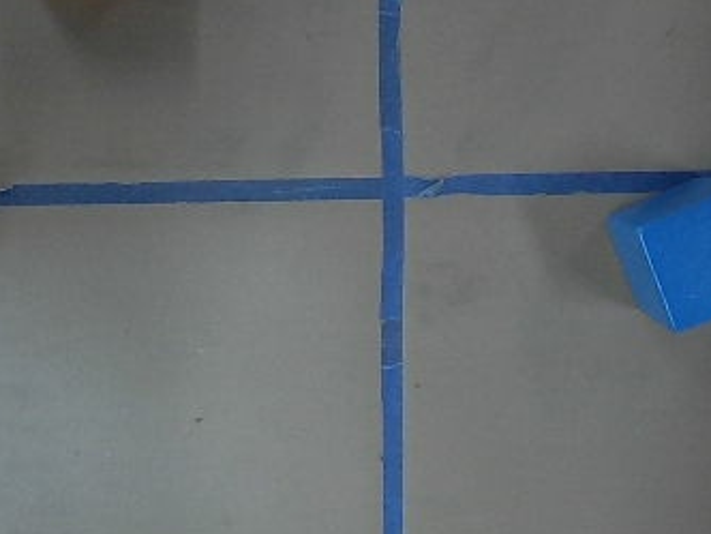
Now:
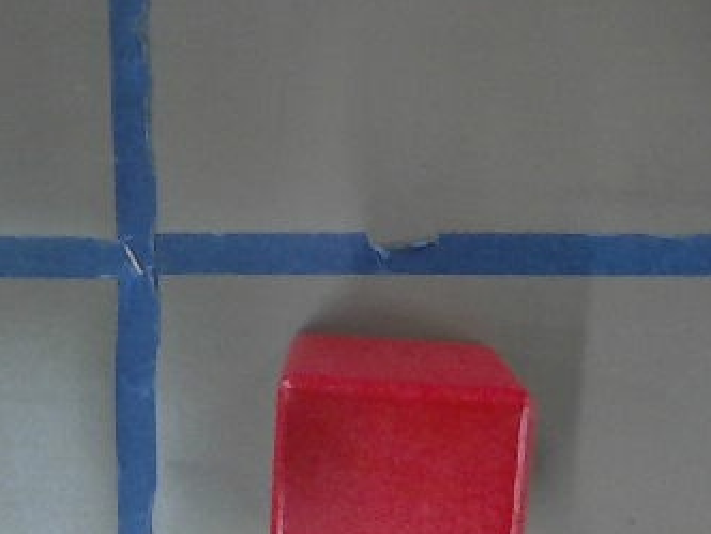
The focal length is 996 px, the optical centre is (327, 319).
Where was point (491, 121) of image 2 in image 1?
[34, 127]
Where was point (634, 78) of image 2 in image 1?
[103, 104]
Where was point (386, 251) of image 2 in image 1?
out of view
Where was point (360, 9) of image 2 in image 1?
out of view
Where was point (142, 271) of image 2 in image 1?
out of view
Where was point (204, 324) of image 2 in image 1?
out of view
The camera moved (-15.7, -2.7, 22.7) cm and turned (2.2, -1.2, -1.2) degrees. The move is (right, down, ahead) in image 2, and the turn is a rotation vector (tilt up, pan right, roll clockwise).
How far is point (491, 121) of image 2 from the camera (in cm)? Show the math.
Match in image 1: (34, 127)
Lens distortion: small
With the camera's turn undone = (34, 127) rotated by (-2.2, 1.2, 1.2) degrees = (62, 162)
Parallax in x = 62 − 491 = -429 px
Pixels from centre = 62 − 327 = -265 px
Depth = (focal length × move right − pixels from centre × move ahead) / parallax = (996 × (-15.7) − (-265) × 22.7) / (-429) = (-15637.2 − (-6015.5)) / (-429) = -9621.7 / (-429) = 22.4 cm
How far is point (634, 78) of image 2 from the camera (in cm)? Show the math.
Match in image 1: (103, 104)
Lens distortion: small
With the camera's turn undone = (103, 104) rotated by (-2.2, 1.2, 1.2) degrees = (131, 140)
Parallax in x = 131 − 634 = -503 px
Pixels from centre = 131 − 327 = -196 px
Depth = (focal length × move right − pixels from centre × move ahead) / parallax = (996 × (-15.7) − (-196) × 22.7) / (-503) = (-15637.2 − (-4449.2)) / (-503) = -11188 / (-503) = 22.2 cm
